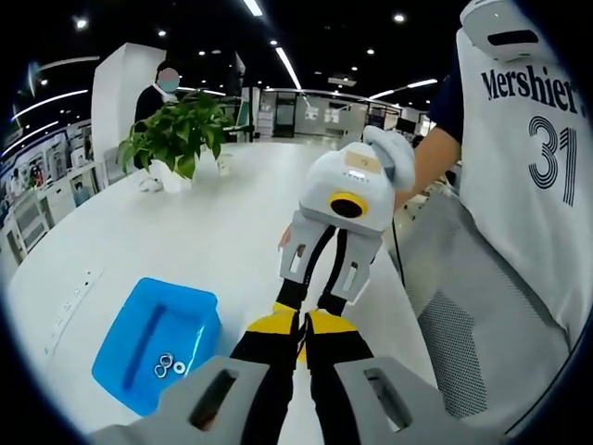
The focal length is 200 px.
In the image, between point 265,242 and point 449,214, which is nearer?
point 449,214

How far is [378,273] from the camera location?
32.4 centimetres

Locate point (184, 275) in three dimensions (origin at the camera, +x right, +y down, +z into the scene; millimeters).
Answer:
(-193, 86, 279)

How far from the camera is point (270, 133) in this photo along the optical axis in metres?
6.20

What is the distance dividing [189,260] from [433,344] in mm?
434

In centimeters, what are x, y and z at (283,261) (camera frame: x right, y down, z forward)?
(-1.5, 3.4, 17.2)

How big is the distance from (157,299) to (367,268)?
275 millimetres

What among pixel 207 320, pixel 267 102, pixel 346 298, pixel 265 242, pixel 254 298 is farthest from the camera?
pixel 267 102

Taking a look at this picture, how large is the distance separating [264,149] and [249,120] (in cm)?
55.2

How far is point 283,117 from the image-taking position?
19.560 ft

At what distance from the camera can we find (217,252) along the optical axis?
0.34 metres

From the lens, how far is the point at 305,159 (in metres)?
1.07

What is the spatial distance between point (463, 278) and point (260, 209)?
0.47 meters

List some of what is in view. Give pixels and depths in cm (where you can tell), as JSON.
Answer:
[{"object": "mesh chair", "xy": [463, 324]}, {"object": "white jersey", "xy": [528, 139]}, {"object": "standing person", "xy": [168, 83], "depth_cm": 91.5}]

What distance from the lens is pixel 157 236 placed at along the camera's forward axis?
14.07 inches

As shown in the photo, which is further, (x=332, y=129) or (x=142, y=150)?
(x=332, y=129)

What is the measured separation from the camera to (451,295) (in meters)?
0.23

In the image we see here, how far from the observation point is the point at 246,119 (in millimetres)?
1580
